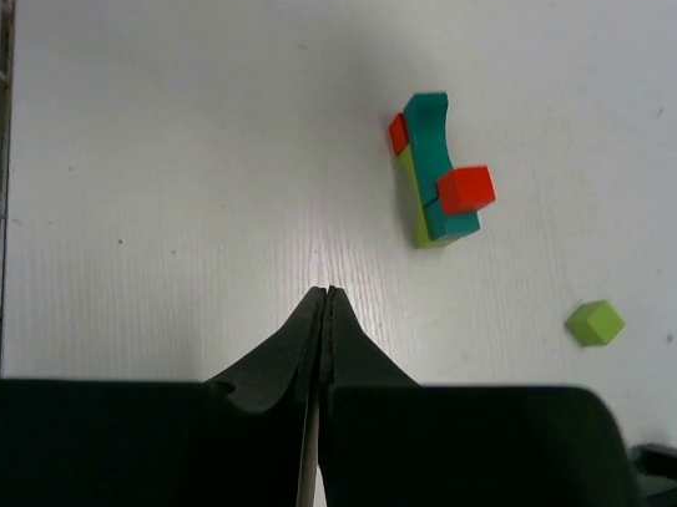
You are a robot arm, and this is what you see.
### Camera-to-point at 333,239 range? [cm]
35.1

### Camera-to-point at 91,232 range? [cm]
31.9

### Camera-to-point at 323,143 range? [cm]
36.5

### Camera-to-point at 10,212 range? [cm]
31.3

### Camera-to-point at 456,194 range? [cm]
29.8

